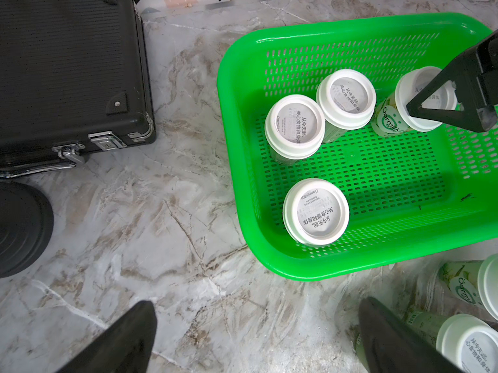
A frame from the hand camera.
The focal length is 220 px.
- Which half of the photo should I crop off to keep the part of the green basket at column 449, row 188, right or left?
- left
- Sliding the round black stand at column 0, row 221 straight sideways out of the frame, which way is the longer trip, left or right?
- right
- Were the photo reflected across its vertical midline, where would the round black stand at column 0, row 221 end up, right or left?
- right
